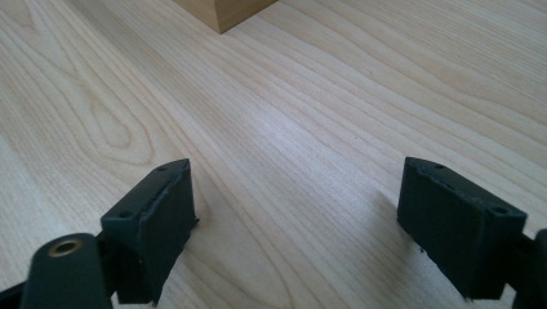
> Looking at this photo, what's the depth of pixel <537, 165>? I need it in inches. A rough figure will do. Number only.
4
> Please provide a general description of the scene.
The photograph looks down on a pale surface with a wood-grain pattern. Two dark gripper jaws are visible, one on the left and one on the right, with an open gap between them. At the top edge, the corner of a tan, wooden-looking object is partly in view.
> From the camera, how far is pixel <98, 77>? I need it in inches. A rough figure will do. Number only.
5
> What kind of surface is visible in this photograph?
A light surface with a wood-grain pattern.
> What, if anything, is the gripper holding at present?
Nothing; its jaws are open and empty.
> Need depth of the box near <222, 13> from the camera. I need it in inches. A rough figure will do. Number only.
6
